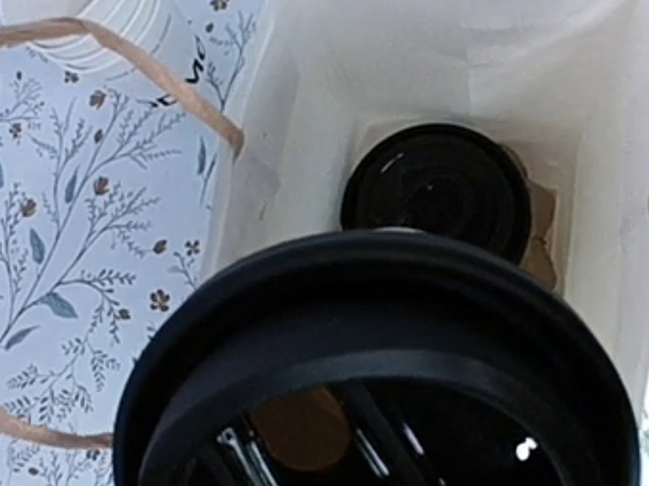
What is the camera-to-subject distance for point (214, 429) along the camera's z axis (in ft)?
0.28

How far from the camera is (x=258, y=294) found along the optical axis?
0.10m

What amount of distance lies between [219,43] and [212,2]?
3.9 cm

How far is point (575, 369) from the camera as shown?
93 millimetres

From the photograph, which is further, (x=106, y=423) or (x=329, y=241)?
(x=106, y=423)

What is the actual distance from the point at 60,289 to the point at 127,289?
0.06 meters

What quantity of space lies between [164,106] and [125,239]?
0.10 metres

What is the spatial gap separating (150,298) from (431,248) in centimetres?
39.9

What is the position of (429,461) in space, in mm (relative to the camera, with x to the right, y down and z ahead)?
(15, 33, 93)

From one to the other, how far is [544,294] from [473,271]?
0.01m

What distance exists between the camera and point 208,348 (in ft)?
0.32

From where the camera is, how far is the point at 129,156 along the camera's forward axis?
487mm

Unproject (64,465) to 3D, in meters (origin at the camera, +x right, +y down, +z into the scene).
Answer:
(-0.202, 0.173, 0.461)

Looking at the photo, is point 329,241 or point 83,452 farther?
point 83,452

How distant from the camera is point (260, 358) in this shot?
8.7cm

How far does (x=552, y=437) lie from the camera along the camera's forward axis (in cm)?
8.2

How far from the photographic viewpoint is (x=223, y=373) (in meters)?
0.09

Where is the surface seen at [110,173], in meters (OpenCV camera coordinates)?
(-0.167, -0.052, 0.489)

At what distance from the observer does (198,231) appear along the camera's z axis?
462 mm
